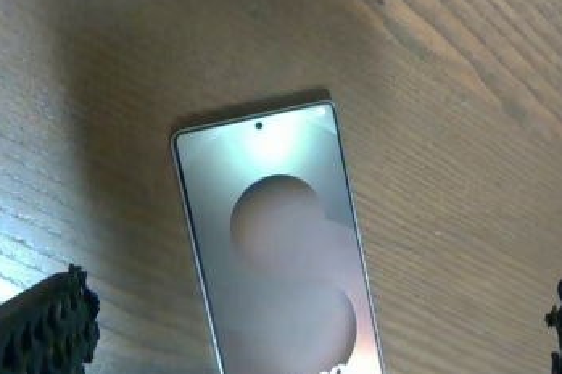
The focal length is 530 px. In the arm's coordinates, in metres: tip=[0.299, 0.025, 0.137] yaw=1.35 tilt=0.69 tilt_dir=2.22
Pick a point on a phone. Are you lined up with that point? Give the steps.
Phone: pixel (261, 166)
Where the gripper would land, going straight down: (170, 215)
Offset right in the image ≈ 0.037 m
Offset up in the image ≈ 0.022 m
Image right, in the arm's axes = (cos(yaw), sin(yaw)) = (cos(1.35), sin(1.35)) = (0.219, 0.976)
Image up, in the arm's axes = (-sin(yaw), cos(yaw)) = (-0.976, 0.219)
Move = offset right × image right + offset up × image up = 0.037 × (0.219, 0.976) + 0.022 × (-0.976, 0.219) = (-0.013, 0.041) m
Goal = tip + move = (0.299, 0.025) + (-0.013, 0.041) = (0.286, 0.066) m
Distance to move = √((-0.013)² + 0.041²) = 0.043 m
Lined up (within 0.02 m)? 0.043 ≥ 0.02, so no
